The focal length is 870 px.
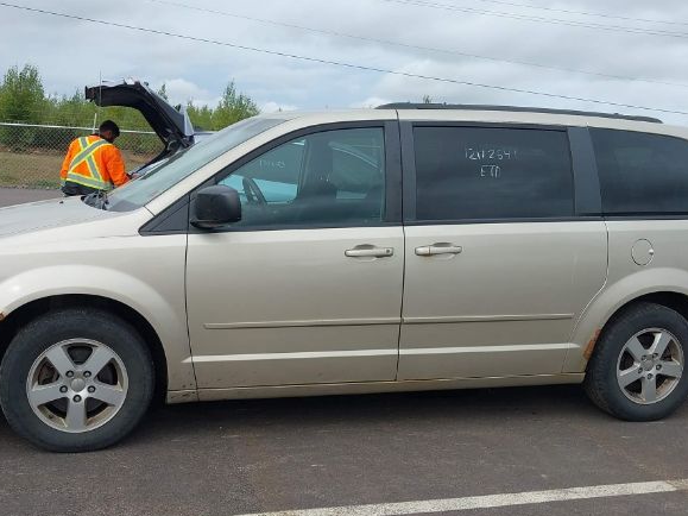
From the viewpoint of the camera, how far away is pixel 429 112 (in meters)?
5.12

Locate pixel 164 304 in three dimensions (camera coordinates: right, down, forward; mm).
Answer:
(-918, 240, 4429)

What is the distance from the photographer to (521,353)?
5.09 metres

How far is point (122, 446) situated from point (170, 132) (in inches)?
223

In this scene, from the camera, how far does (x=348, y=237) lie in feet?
15.4

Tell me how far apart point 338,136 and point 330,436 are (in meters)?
1.68

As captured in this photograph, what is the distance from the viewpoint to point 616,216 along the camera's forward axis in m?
5.24

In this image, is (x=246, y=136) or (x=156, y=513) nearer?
(x=156, y=513)

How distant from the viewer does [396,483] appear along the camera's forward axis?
13.9ft

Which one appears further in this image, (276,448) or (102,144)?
(102,144)

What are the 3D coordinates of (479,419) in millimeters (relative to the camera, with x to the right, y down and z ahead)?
(824, 981, 5343)

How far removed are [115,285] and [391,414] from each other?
6.36ft

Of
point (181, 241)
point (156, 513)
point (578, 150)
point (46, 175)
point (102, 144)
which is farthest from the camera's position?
point (46, 175)

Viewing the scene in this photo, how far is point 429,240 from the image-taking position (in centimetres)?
480

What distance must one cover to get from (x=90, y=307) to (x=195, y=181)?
85 centimetres

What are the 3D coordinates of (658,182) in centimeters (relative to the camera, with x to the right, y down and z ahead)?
(192, -46, 538)

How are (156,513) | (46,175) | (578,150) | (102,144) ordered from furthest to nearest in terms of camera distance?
(46,175), (102,144), (578,150), (156,513)

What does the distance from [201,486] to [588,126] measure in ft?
10.2

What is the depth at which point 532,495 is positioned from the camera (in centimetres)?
416

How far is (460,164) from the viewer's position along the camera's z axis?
5.02 meters

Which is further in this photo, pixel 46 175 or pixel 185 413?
pixel 46 175

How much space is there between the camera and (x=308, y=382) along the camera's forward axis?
4771 mm

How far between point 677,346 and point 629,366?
323mm
